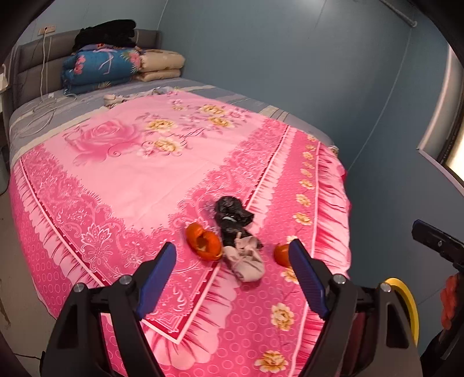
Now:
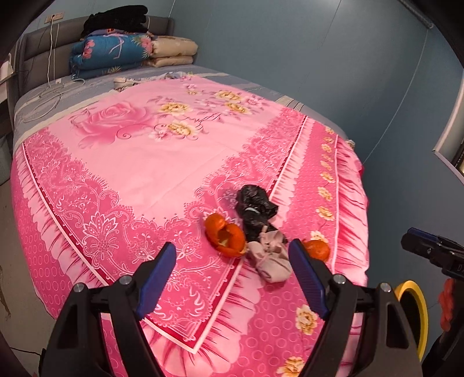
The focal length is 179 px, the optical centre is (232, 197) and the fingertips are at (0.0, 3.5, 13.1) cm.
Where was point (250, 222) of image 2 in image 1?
[226, 230]
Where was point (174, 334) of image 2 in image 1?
[160, 327]
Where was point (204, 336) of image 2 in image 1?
[186, 329]
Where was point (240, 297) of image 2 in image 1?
[218, 295]
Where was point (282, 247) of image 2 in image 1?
[254, 251]
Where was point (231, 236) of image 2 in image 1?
[208, 242]
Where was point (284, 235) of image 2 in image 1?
[259, 240]
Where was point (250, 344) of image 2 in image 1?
[228, 337]
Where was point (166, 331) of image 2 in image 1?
[153, 324]
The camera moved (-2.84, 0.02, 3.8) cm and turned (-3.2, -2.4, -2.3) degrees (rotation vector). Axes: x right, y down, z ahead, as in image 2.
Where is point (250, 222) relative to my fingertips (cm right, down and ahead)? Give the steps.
In image 1: (226, 230)
Lens distortion: small
Without the rotation = (226, 230) rotated by (3.2, 2.4, 2.3) degrees = (232, 220)
Disparity in x = 232 - 250 = -18 px
Pixels from centre = 232 - 232 = 0 px
Depth = (focal length × move right - pixels from centre × move ahead) / disparity = (179 × (-2.84) - 0 × 3.8) / (-18) = (-508.36 - 0) / (-18) = -508.36 / (-18) = 28.2 cm
Right of the camera ≈ 3.0 cm
Down from the camera ≈ 4.1 cm
Offset = (right, down, depth) - fingertips = (3.0, 4.1, 28.2) - (0.0, 3.5, 13.1) = (3.0, 0.6, 15.1) cm
Between the fingers? no
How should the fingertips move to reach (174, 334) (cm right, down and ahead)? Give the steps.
In image 1: (160, 327)
Lens distortion: noticeable, but triangulation still works here
Without the rotation = (160, 327) rotated by (3.2, 2.4, 2.3) degrees = (166, 308)
Disparity in y = 308 - 334 = -26 px
Pixels from centre = 308 - 197 = 111 px
Depth = (focal length × move down - pixels from centre × move ahead) / disparity = (179 × 0.02 - 111 × 3.8) / (-26) = (3.58 - 421.8) / (-26) = -418.22 / (-26) = 16.1 cm
Right of the camera ≈ -7.0 cm
Down from the camera ≈ 16.7 cm
Offset = (right, down, depth) - fingertips = (-7.0, 16.7, 16.1) - (0.0, 3.5, 13.1) = (-7.0, 13.2, 3.0) cm
Between the fingers? no
